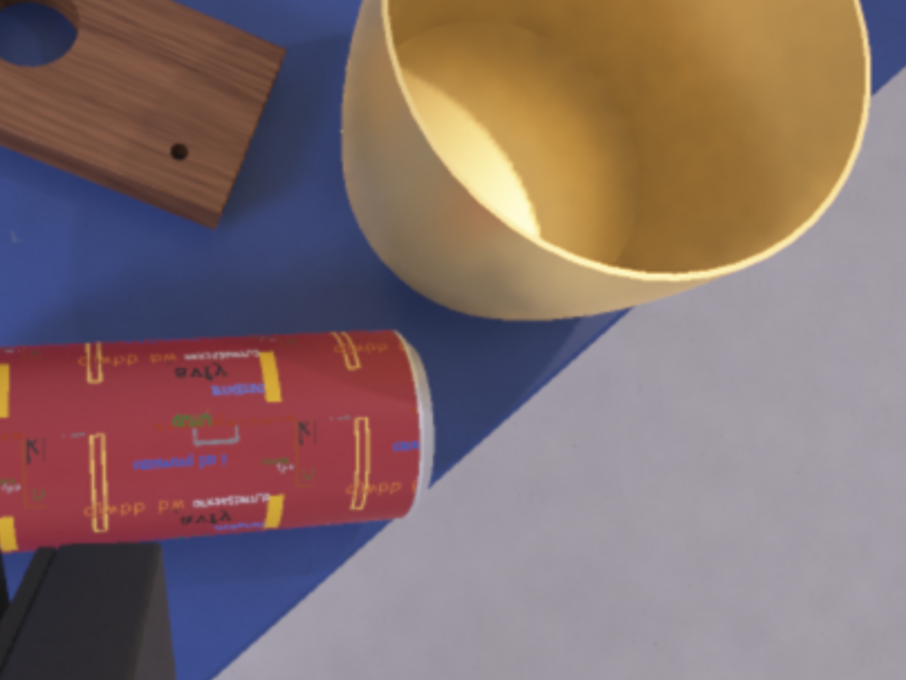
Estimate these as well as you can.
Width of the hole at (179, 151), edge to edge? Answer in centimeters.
~0.5 cm
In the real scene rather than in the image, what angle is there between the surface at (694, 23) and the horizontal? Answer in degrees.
~83°
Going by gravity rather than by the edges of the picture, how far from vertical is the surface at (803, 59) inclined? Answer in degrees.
~3°
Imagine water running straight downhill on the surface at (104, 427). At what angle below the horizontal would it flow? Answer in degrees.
~2°
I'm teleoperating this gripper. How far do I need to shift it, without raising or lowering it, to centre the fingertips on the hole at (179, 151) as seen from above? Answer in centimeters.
~12.6 cm
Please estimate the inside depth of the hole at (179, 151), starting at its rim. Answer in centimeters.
~0.9 cm
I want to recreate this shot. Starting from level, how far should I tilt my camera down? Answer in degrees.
~69°
